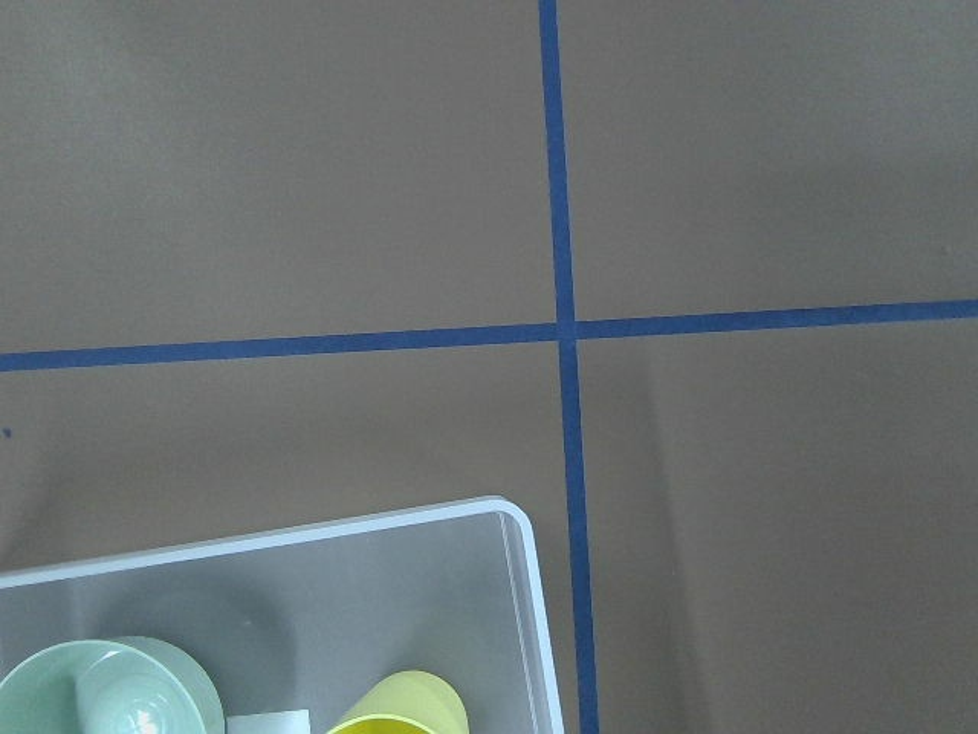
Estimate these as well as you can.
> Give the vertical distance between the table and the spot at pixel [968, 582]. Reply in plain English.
Its height is 0.0 centimeters.
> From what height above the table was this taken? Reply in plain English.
The camera is at 39.2 centimeters.
